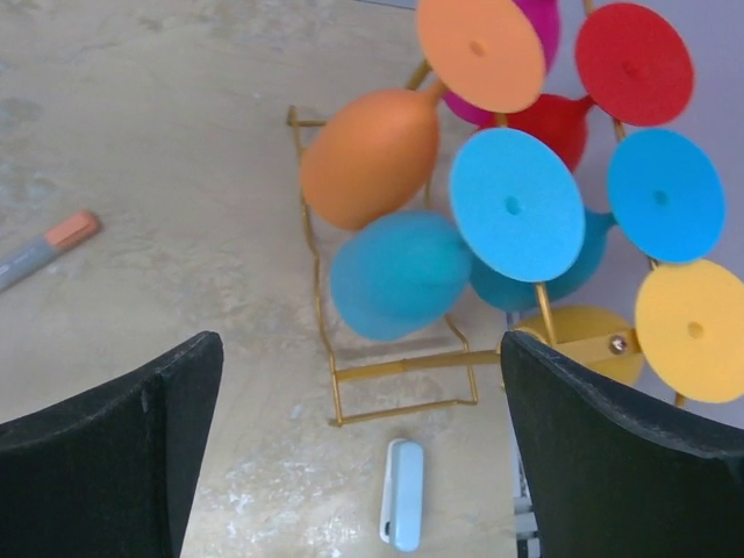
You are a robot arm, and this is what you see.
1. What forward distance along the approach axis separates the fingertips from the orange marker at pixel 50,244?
24.8 cm
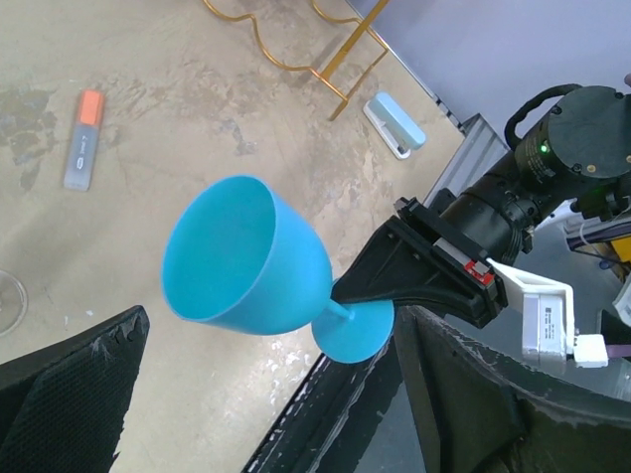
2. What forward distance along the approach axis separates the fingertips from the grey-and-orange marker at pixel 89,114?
33.3 cm
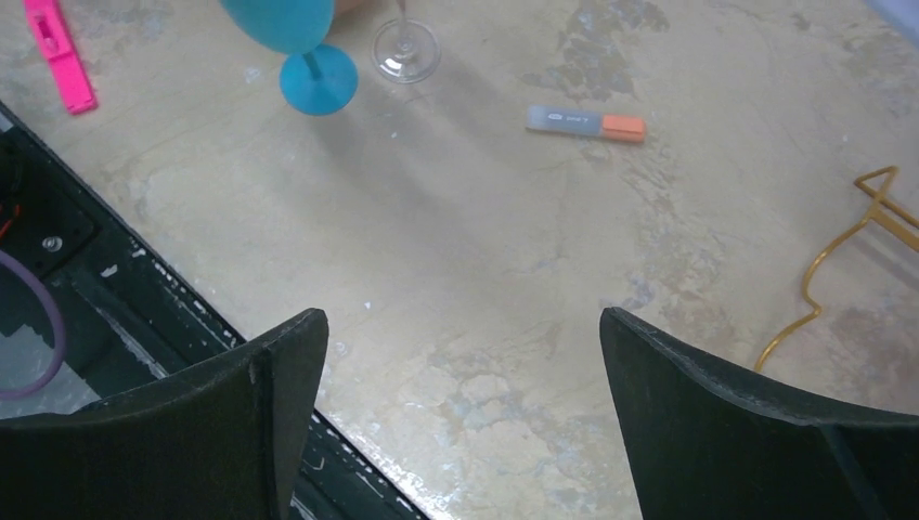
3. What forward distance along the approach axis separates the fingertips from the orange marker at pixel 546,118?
31.7 cm
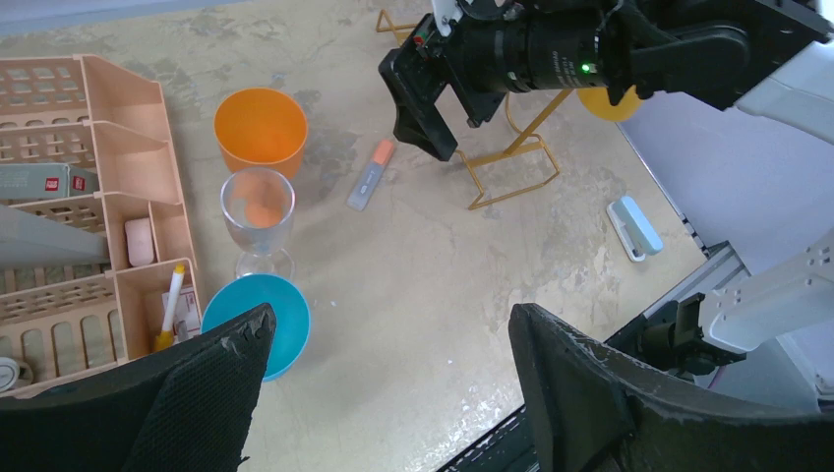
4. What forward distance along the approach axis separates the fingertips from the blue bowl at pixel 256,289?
12.5 cm
